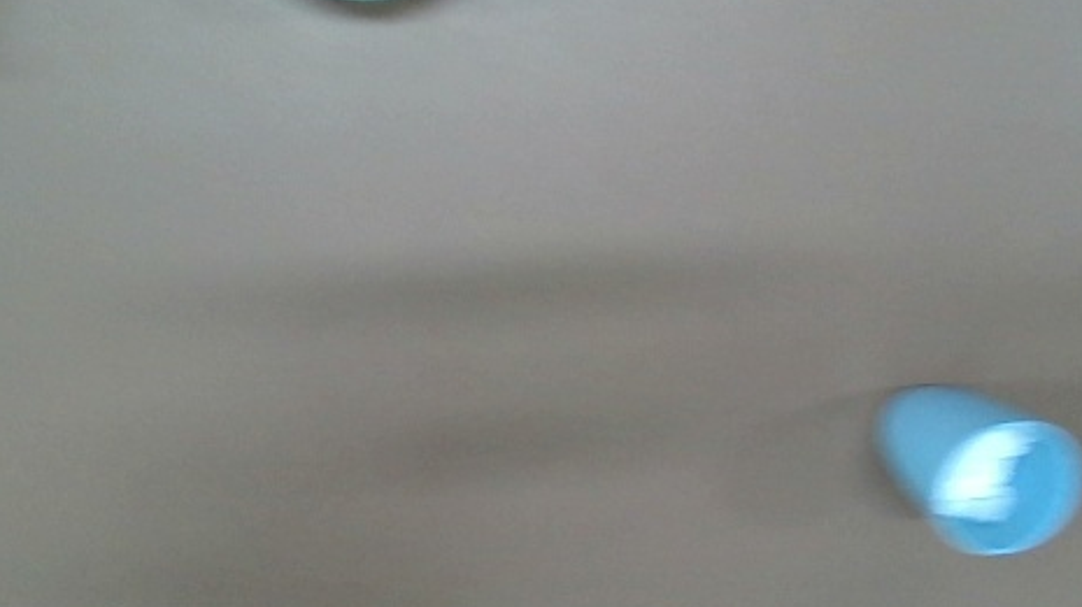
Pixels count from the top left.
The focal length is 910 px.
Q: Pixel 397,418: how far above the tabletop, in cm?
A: ~0.0 centimetres
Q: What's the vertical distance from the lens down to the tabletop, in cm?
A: ~52.4 centimetres
